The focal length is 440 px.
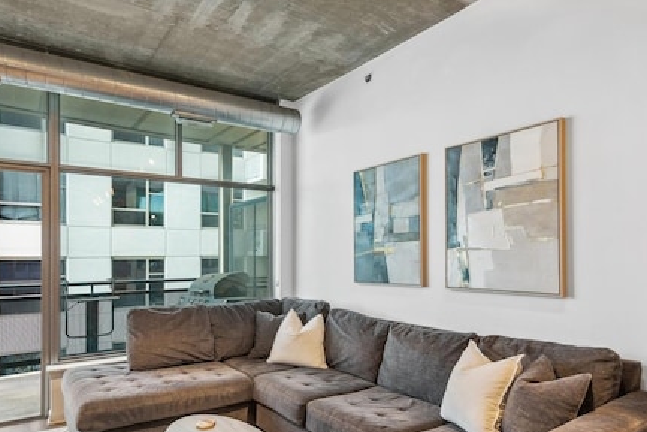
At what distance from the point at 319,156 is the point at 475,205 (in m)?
1.92

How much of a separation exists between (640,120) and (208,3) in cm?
255

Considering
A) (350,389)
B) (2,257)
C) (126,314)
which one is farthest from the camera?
(2,257)

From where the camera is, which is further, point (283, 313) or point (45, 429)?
point (283, 313)

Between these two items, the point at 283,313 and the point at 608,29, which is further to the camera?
the point at 283,313

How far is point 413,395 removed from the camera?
9.23 ft

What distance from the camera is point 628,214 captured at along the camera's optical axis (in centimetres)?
240

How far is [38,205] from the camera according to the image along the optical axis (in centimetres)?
376

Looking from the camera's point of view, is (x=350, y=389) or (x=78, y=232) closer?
(x=350, y=389)

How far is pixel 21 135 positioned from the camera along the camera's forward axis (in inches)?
137

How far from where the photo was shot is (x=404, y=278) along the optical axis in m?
3.51

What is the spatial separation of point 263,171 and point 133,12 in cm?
223

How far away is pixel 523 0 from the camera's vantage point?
2897 mm

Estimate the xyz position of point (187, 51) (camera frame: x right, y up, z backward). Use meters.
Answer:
(-1.12, 1.33, -3.59)

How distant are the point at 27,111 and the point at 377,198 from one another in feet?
9.93

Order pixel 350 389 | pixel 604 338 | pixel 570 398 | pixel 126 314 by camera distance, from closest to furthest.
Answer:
1. pixel 570 398
2. pixel 604 338
3. pixel 350 389
4. pixel 126 314

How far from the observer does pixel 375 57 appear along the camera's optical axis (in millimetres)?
3901

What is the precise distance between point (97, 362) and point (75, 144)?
1.94 metres

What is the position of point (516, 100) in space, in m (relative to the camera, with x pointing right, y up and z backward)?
(1.16, 0.69, -2.90)

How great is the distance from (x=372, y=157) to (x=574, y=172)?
1645 millimetres

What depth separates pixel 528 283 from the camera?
2.73 m

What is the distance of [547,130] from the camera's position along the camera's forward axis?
8.86 ft

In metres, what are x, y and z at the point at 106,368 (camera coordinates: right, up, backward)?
(-1.70, -1.19, -3.21)
